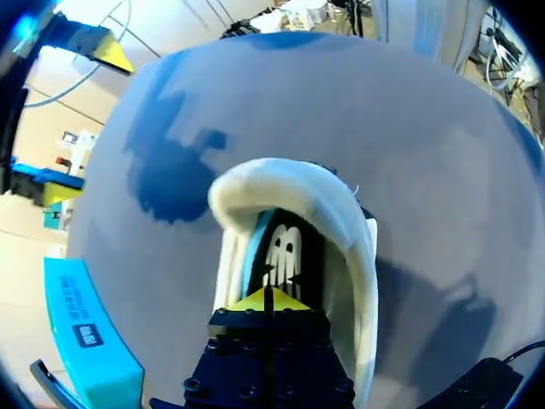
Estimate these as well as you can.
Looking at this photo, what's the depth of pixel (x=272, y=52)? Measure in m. Depth: 0.240 m.
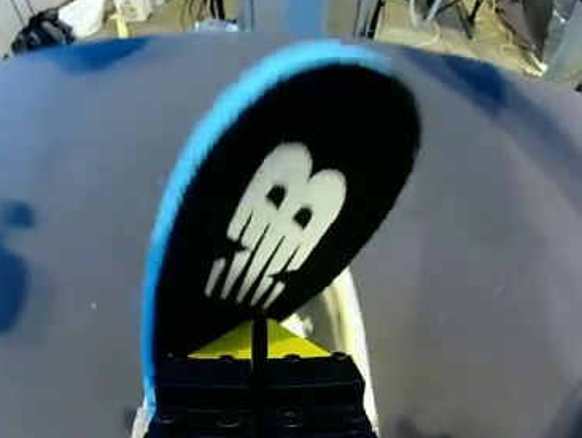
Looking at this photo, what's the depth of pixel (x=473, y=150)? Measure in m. Depth: 0.270 m.
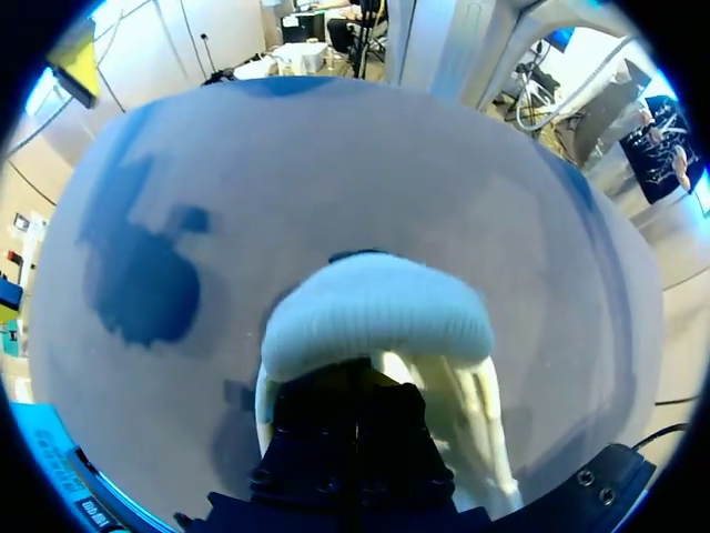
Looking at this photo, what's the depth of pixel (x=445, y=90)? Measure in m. Depth: 0.415 m.
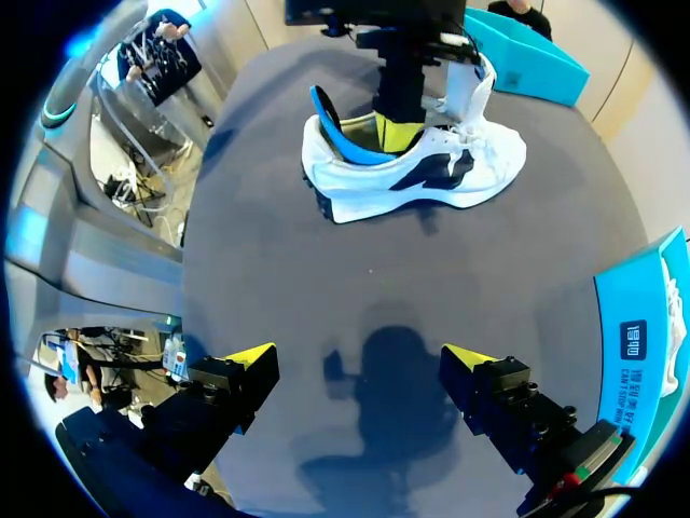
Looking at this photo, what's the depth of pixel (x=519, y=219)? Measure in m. Depth: 0.242 m.
